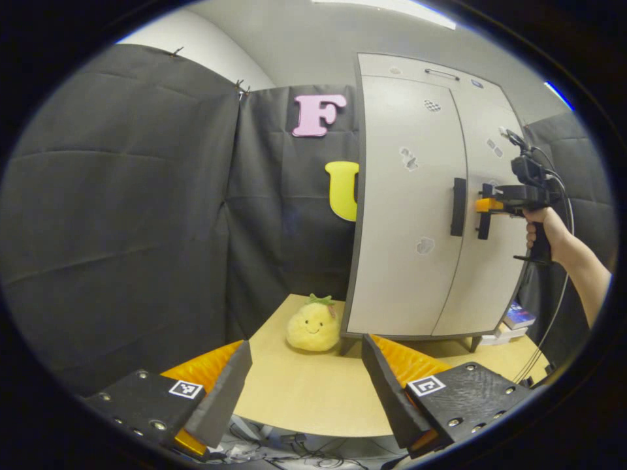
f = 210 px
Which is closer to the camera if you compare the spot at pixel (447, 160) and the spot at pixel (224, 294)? The spot at pixel (447, 160)
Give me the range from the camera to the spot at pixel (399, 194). ~0.45 m
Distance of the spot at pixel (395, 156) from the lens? ~0.44 m
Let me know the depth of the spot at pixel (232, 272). ~1.03 m
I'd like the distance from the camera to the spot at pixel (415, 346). ~0.60 m
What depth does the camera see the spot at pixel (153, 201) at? ~0.55 m
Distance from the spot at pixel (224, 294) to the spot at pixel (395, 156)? ~0.95 m
